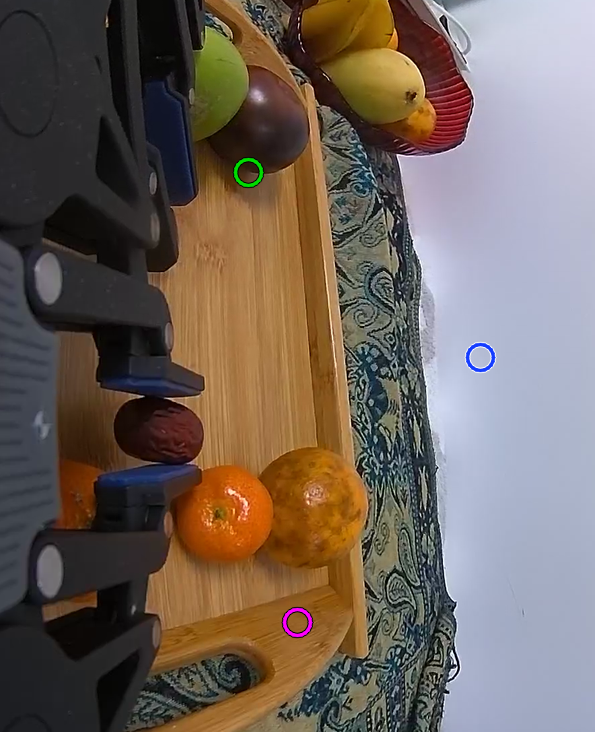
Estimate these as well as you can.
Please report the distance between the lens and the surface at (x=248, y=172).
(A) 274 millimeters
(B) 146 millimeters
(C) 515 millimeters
A
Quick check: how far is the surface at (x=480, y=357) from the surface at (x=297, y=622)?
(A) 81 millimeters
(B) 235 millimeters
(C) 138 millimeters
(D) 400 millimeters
D
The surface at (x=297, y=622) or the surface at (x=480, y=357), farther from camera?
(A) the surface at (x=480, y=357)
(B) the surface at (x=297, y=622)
A
